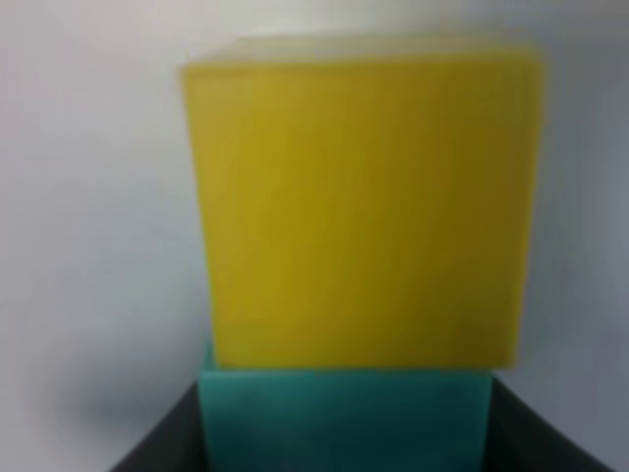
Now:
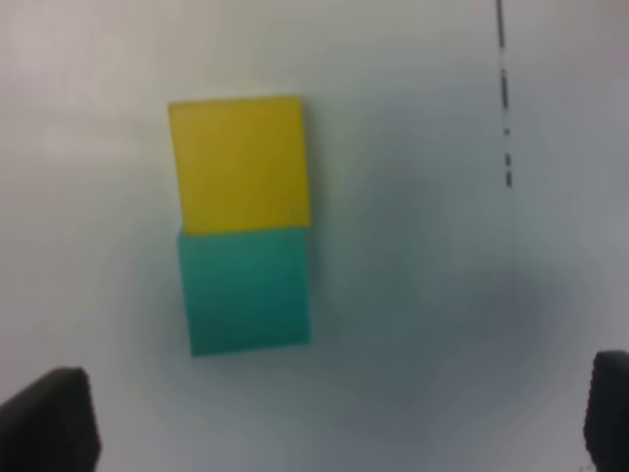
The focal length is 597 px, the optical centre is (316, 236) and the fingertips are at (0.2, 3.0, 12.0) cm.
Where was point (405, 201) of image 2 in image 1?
out of view
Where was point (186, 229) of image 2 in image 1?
[216, 350]
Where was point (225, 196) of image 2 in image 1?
[307, 287]
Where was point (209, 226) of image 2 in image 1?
[267, 347]
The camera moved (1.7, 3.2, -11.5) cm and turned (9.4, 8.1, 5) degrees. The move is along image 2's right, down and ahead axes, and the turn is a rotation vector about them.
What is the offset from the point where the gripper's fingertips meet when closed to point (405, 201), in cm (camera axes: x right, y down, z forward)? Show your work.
Match in image 1: out of view, so can't triangulate
Depth ~ 23.6 cm
Right of the camera = (x - centre x) * depth / focal length = (405 - 316) * 23.6 / 597 = 3.5 cm
Down from the camera = (y - centre y) * depth / focal length = (201 - 236) * 23.6 / 597 = -1.4 cm
Offset = (right, down, depth) - fingertips = (3.5, -1.4, 23.6) - (0.2, 3.0, 12.0) = (3.3, -4.4, 11.6) cm
Would the fingertips close on that exact spot? no
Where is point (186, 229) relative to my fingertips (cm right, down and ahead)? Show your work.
Match in image 1: (216, 350)
Lens distortion: small
Corrected for the turn = (216, 350) rotated by (-9.4, -8.1, -5) degrees = (135, 475)
Shift in y = 475 - 229 = 246 px
Pixels from centre = 475 - 236 = 239 px
Depth = (focal length * move down - pixels from centre * move ahead) / shift = (597 * 3.2 - 239 * (-11.5)) / 246 = (1910.4 - (-2748.5)) / 246 = 4658.9 / 246 = 18.9 cm
Right of the camera = (x - centre x) * depth / focal length = (186 - 316) * 18.9 / 597 = -4.1 cm
Down from the camera = (y - centre y) * depth / focal length = (229 - 236) * 18.9 / 597 = -0.2 cm
Offset = (right, down, depth) - fingertips = (-4.1, -0.2, 18.9) - (0.2, 3.0, 12.0) = (-4.3, -3.2, 6.9) cm
Would the fingertips close on that exact spot? no
